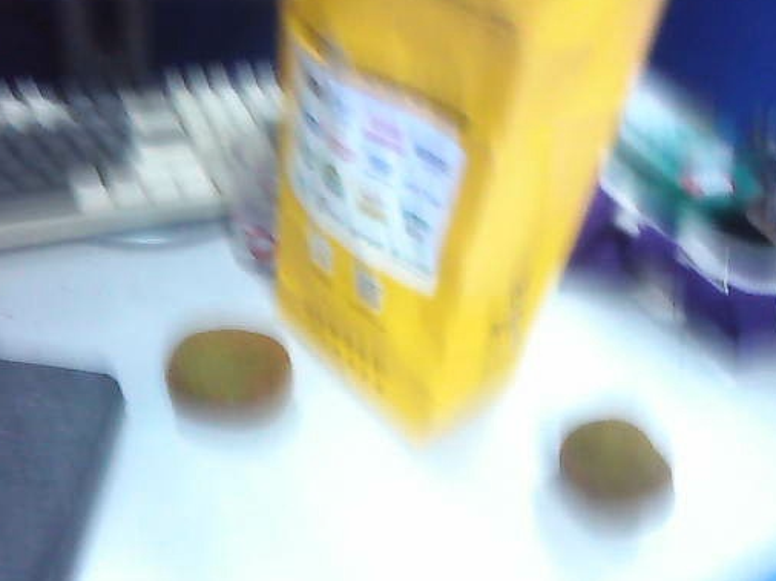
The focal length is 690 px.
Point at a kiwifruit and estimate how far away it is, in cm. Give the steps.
Pixel: (615, 462)
Opposite edges: (580, 427), (641, 501)
Size in pixels = sqrt((641 - 580)**2 + (501 - 427)**2) = 96 px
Physical size ~ 5.2 cm
Depth = focal length * physical size / size in pixels = 690 * 5.2 / 96 = 37.4 cm
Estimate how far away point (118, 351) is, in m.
0.44
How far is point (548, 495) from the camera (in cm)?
41.8
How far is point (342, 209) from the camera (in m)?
0.37
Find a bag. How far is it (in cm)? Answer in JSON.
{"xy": [437, 177], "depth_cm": 31.9}
